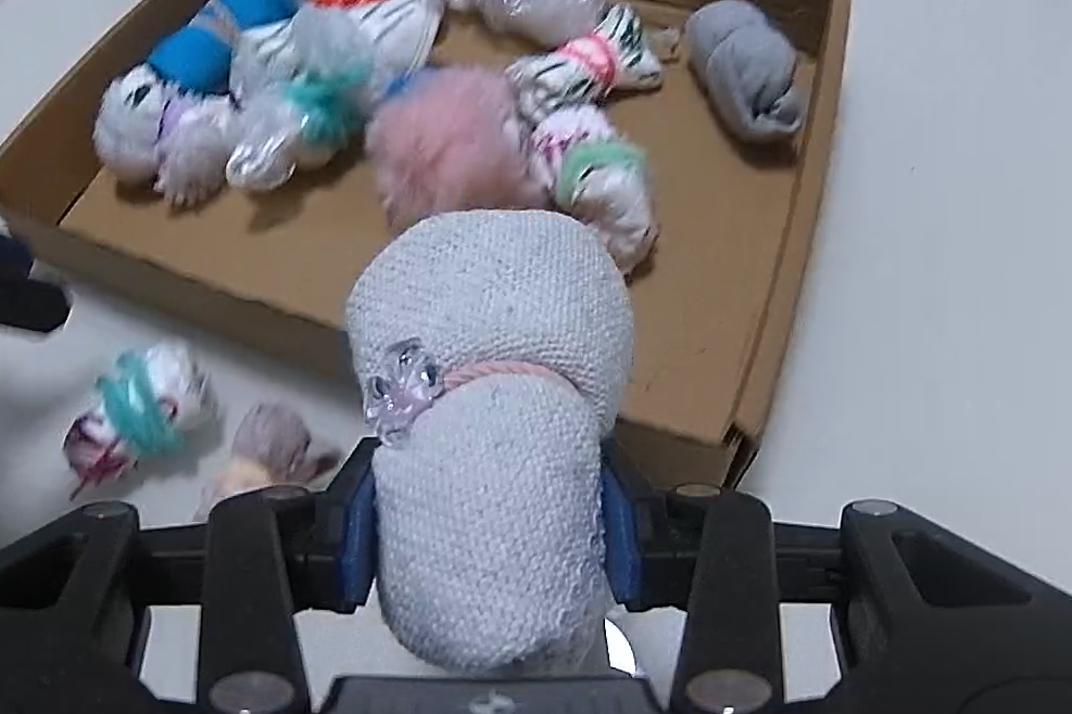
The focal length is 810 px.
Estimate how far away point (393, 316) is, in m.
0.137
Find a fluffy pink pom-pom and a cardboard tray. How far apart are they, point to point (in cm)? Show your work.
Fluffy pink pom-pom: pixel (449, 141), depth: about 26.9 cm
Cardboard tray: pixel (732, 333), depth: about 26.8 cm
Difference across the image: about 11.7 cm
Depth difference = 26.9 - 26.8 = 0.1 cm
Straight-line distance = sqrt(difference across the image^2 + depth difference^2) = sqrt(11.7^2 + 0.1^2) = 11.7 cm
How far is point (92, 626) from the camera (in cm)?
6.3
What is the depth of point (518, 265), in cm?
13.8
